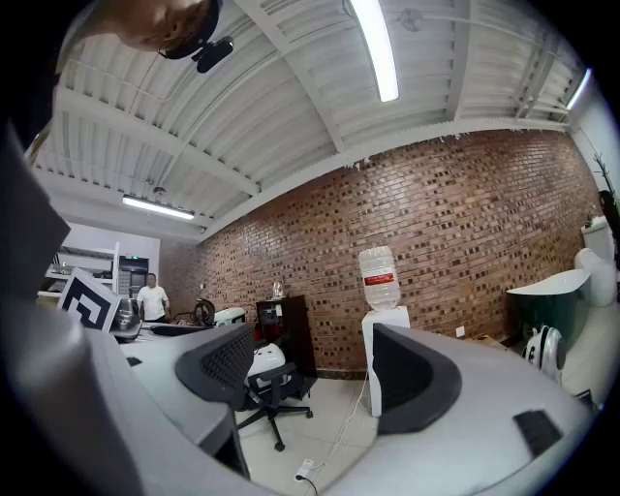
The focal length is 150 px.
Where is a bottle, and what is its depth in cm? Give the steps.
Location: (380, 278)
Opposite edges: (363, 282), (397, 275)
Span in pixels = sqrt((397 - 363)^2 + (282 - 275)^2) = 35 px
Real span: about 22.3 cm
Distance = focal length * real span / span in pixels = 150 * 22.3 / 35 = 95.6 cm
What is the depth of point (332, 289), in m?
1.510
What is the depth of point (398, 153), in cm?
136.7
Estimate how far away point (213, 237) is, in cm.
269.3
